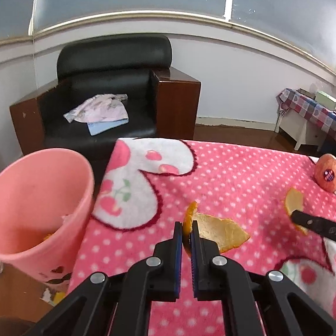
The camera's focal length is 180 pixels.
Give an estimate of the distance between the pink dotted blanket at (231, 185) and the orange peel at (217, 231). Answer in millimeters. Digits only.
156

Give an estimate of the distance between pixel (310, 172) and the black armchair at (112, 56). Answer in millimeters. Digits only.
1250

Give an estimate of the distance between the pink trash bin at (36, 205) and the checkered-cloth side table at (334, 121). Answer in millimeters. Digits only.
1763

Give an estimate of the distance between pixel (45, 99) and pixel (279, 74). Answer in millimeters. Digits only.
1899

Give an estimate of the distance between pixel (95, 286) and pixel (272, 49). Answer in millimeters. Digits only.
1844

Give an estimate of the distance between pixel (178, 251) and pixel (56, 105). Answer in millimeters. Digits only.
1011

